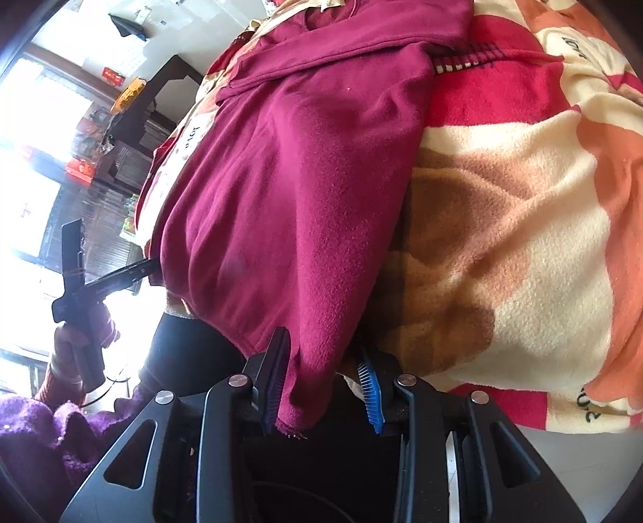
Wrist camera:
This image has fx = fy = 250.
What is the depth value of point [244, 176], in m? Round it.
About 0.20 meters from the camera.

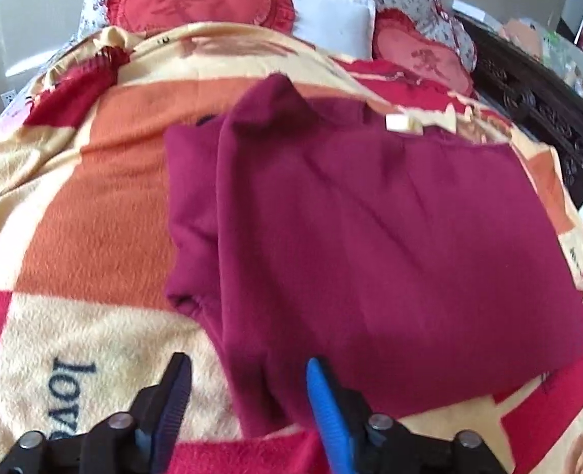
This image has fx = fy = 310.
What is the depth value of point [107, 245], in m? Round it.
About 0.17 meters from the camera.

